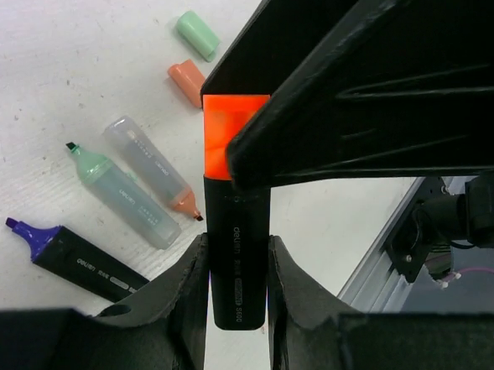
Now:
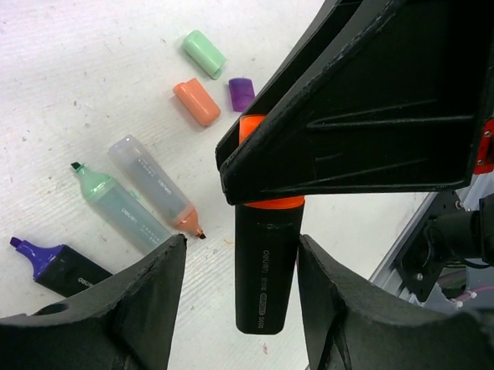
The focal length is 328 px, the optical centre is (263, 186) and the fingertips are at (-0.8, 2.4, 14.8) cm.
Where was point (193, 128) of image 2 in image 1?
[188, 110]
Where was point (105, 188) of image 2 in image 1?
[101, 169]
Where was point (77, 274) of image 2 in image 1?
[76, 255]
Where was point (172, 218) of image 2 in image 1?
[169, 200]
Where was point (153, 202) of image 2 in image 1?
[151, 184]
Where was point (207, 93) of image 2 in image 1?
[202, 75]
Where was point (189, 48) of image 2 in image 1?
[184, 29]
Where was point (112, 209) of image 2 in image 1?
[110, 190]
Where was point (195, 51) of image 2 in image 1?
[190, 32]
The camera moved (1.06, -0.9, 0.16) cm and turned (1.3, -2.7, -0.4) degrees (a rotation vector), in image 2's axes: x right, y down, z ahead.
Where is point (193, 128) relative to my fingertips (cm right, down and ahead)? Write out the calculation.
In image 1: (188, 110)
Lens distortion: small
Corrected for the turn = (188, 110) rotated by (-1.3, 2.7, 0.4) degrees = (205, 118)
Parallax in x = 205 - 193 = 12 px
Pixels from centre = 205 - 263 = -58 px
Depth = (focal length * move right - pixels from centre * move ahead) / parallax = (328 * 1.06 - (-58) * 0.16) / 12 = (347.68 - (-9.28)) / 12 = 356.96 / 12 = 29.7 cm
Right of the camera = (x - centre x) * depth / focal length = (193 - 263) * 29.7 / 328 = -6.3 cm
Down from the camera = (y - centre y) * depth / focal length = (128 - 186) * 29.7 / 328 = -5.3 cm
Offset = (right, down, depth) - fingertips = (-6.3, -5.3, 29.7) - (-0.8, 2.4, 14.8) = (-5.5, -7.7, 14.9) cm
Between the fingers? no
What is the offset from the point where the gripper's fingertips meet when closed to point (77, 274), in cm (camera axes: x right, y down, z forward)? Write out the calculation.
In image 1: (76, 255)
Lens distortion: small
Corrected for the turn = (76, 255) rotated by (-1.3, 2.7, 0.4) degrees = (95, 260)
Parallax in x = 95 - 77 = 18 px
Pixels from centre = 95 - 263 = -168 px
Depth = (focal length * move right - pixels from centre * move ahead) / parallax = (328 * 1.06 - (-168) * 0.16) / 18 = (347.68 - (-26.88)) / 18 = 374.56 / 18 = 20.8 cm
Right of the camera: about -11.9 cm
Down from the camera: about 5.7 cm
Offset = (right, down, depth) - fingertips = (-11.9, 5.7, 20.8) - (-0.8, 2.4, 14.8) = (-11.1, 3.3, 6.0) cm
Between the fingers? no
